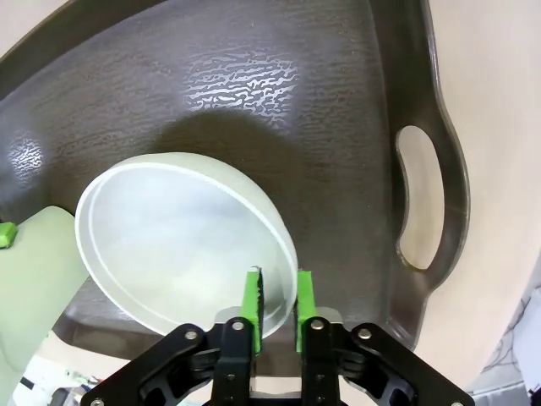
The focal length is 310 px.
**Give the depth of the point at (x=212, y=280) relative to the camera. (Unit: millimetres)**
171

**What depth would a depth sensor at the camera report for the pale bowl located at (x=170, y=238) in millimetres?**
163

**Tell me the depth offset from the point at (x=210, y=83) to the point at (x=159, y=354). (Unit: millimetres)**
-53

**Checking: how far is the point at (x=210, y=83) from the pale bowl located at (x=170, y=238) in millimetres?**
85

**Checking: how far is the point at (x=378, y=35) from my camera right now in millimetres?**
116

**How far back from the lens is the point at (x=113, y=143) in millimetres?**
164

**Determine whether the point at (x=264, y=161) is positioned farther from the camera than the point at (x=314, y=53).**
yes

